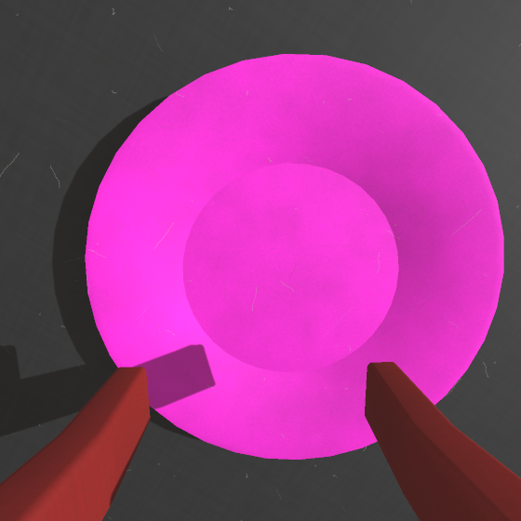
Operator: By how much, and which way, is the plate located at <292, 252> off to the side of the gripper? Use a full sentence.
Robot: The TCP must translate sideways to align with the plate, by 1.6 centimetres right.
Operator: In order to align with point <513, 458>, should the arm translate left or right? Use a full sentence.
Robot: Relative to the end effector, point <513, 458> falls on the right.
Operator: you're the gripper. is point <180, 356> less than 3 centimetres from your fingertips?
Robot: Nope.
